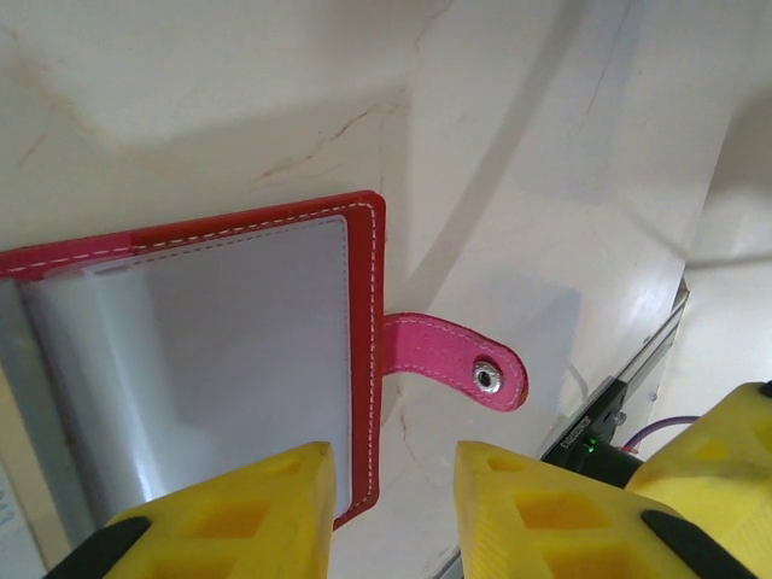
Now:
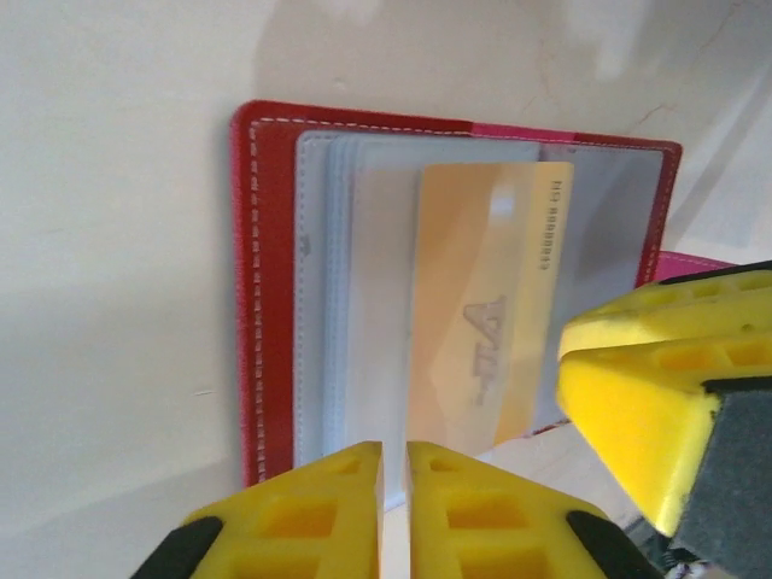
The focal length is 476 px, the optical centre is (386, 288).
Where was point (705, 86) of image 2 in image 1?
[447, 70]
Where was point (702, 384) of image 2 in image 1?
out of view
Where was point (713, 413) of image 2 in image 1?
out of view
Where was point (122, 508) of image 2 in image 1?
out of view
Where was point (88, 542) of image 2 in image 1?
out of view
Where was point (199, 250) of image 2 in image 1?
out of view
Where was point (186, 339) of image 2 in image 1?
out of view
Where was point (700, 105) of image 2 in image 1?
[444, 97]
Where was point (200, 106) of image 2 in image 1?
out of view
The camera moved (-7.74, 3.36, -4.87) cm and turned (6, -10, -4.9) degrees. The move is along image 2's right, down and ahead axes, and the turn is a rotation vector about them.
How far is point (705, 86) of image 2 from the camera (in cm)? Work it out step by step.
In image 1: (447, 70)
Lens distortion: small
Corrected for the turn = (447, 70) rotated by (-6, 10, 4.9) degrees = (546, 130)
Disparity in x = 546 - 705 = -159 px
Pixels from centre = 546 - 386 = 160 px
Depth = (focal length * move right - pixels from centre * move ahead) / disparity = (476 * (-7.74) - 160 * (-4.87)) / (-159) = (-3684.24 - (-779.2)) / (-159) = -2905.04 / (-159) = 18.3 cm
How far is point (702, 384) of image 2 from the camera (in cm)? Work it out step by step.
In image 1: out of view, so can't triangulate
Depth ~ 9.2 cm
